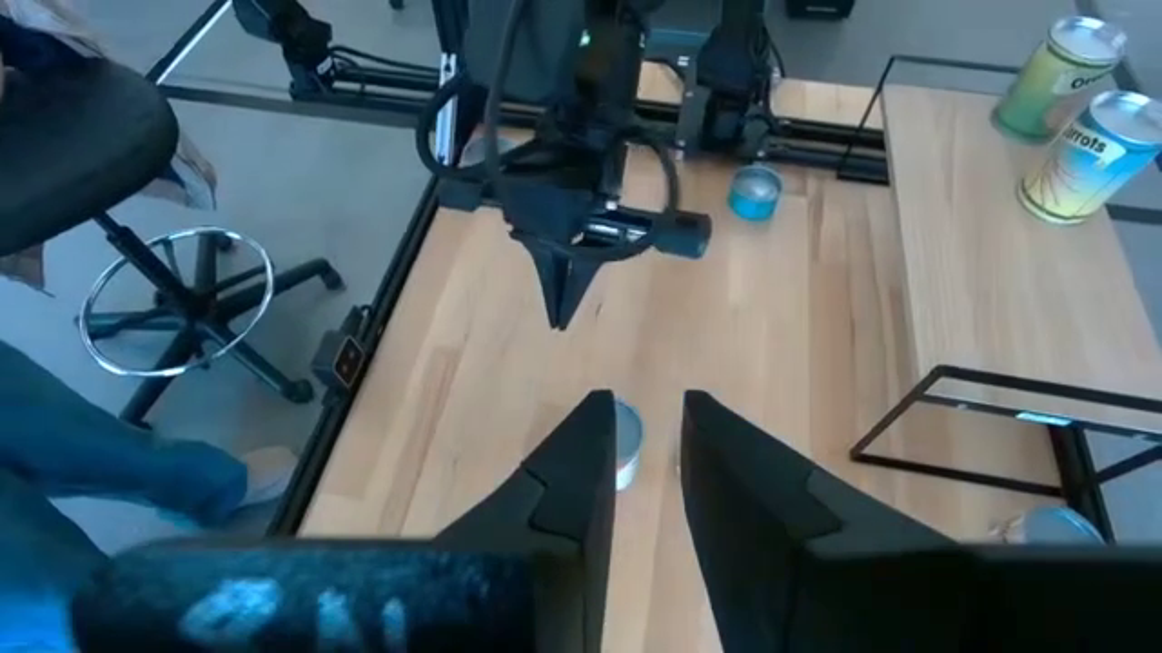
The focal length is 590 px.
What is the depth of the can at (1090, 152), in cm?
51.5
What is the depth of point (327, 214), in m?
1.818
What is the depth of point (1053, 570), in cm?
3.2
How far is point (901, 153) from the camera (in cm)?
60.8
